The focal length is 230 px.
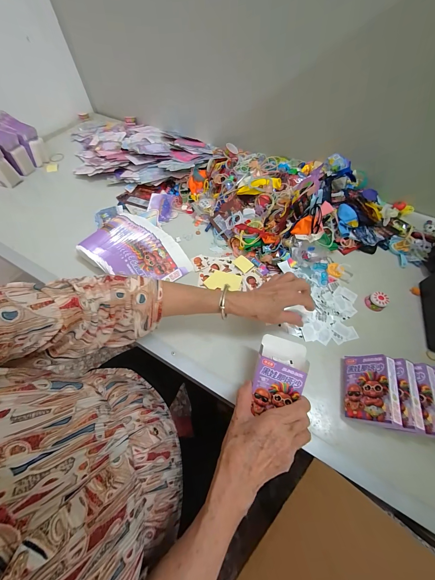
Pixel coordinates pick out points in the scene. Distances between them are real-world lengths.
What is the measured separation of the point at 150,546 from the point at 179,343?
0.27m

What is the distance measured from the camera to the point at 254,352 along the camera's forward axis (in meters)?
0.40

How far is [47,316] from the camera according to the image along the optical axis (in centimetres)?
23.2

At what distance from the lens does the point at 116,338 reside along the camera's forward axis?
0.35m

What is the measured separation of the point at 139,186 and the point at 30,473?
1.986 ft

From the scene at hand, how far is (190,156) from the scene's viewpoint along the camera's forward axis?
0.61 metres

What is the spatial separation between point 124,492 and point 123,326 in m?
0.19

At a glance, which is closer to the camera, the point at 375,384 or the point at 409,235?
the point at 375,384

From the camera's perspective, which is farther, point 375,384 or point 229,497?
point 375,384

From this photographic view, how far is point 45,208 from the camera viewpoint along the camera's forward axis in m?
0.69

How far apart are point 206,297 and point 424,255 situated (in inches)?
20.30

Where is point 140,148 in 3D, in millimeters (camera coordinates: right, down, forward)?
(-215, -394, 617)

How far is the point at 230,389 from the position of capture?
1.198 feet

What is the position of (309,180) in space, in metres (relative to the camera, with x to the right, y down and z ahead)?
(0.190, -0.230, 0.469)

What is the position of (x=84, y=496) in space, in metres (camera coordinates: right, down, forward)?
(-0.125, 0.194, 0.213)

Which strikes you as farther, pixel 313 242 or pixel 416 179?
pixel 416 179

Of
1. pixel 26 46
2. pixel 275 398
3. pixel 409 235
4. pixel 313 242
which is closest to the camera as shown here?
pixel 275 398

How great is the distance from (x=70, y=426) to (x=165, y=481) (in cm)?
19.2

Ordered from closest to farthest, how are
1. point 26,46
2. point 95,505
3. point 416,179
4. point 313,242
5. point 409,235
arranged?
point 95,505, point 313,242, point 409,235, point 416,179, point 26,46

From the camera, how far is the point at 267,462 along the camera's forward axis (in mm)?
257

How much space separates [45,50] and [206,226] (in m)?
0.77

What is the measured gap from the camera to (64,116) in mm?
880

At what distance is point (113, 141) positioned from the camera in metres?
0.71
